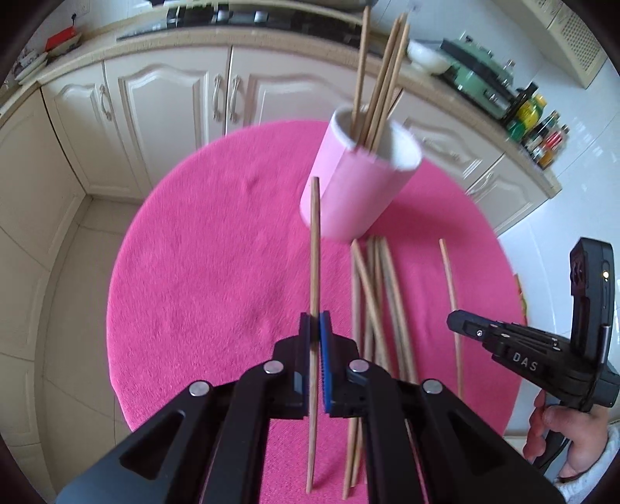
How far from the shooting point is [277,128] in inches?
11.87

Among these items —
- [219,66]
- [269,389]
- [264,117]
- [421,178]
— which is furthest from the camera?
[264,117]

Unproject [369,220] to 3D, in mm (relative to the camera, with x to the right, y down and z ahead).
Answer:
(55, -37, 221)

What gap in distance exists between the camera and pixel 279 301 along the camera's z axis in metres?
0.199

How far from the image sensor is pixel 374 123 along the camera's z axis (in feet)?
0.602

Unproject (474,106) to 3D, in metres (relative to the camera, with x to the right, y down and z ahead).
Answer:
(0.520, -0.490, 0.512)

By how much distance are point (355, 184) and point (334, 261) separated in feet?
0.272

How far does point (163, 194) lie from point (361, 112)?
0.213m

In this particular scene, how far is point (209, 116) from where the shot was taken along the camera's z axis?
0.524 meters

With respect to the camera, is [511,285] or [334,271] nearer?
[334,271]

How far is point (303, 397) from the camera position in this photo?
69 millimetres

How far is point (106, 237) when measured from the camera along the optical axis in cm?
80.8

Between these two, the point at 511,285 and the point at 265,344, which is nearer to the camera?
the point at 265,344

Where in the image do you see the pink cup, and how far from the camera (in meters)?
(360, 182), 0.170 meters

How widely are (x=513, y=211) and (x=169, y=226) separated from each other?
3.821 feet

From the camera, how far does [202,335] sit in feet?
0.556

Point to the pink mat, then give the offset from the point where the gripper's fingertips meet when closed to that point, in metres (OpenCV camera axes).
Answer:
(202,252), offset (-0.098, -0.041, 0.068)

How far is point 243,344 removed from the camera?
6.93 inches

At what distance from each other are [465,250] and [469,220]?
0.249ft
